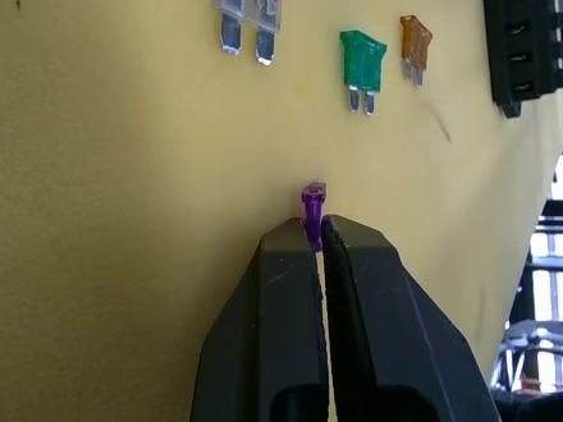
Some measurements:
1. Check: the small purple fuse @ 314,200 nearer than 20 cm to camera? Format: JSON
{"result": true}
2. how far away is the spot at 156,12 from the camera in this shot
Give it in cm. Format: JSON
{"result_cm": 7.4}
3. distance camera the spot at 149,129
Give it in cm. Format: JSON
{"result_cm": 7.3}
4. Does the gap between the lens and the spot at 378,78 exceed 9.8 cm? Format: JSON
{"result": true}
5. What's the camera depth reading for the spot at 68,69 in cm? Format: JSON
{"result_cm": 6.2}
6. Find the depth of the spot at 131,27. Give it in cm. Format: JSON
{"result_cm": 7.0}
7. Depth reading at the spot at 206,92 in cm? Format: JSON
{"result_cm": 8.3}
8. What distance separates the spot at 77,288 from the camera in cm? Format: JSON
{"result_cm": 6.4}
